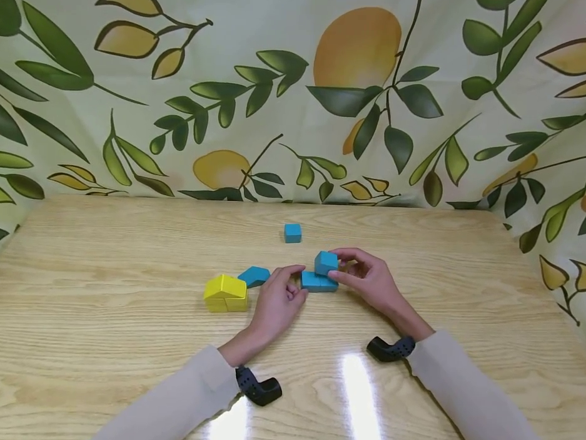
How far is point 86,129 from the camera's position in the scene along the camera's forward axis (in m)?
0.466

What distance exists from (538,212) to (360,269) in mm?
384

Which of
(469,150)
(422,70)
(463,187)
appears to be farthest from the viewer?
(463,187)

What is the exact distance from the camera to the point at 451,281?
53.6cm

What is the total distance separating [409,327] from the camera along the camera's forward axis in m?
0.427

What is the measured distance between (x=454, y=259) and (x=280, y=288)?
360 mm

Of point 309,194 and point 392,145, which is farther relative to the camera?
point 309,194

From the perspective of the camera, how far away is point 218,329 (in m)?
0.449

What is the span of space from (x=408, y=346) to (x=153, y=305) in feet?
1.293

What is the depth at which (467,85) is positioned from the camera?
421 mm

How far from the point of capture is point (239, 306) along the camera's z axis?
46.0 cm

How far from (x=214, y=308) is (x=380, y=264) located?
27.4cm

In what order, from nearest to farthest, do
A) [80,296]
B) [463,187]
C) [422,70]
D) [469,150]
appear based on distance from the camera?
[422,70]
[80,296]
[469,150]
[463,187]

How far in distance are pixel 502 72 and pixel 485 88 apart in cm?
2.6

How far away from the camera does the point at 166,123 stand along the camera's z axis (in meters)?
0.456

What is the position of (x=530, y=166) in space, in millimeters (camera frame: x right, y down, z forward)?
(468, -117, 585)

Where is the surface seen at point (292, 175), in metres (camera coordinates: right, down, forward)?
(-0.002, -0.092, 0.547)

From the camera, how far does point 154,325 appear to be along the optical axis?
0.444 metres

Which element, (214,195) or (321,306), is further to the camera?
(214,195)

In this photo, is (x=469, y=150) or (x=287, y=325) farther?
(x=469, y=150)

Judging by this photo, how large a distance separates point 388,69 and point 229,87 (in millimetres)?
208

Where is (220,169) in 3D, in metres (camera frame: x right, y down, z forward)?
(-0.139, -0.107, 0.547)

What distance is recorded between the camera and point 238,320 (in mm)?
459
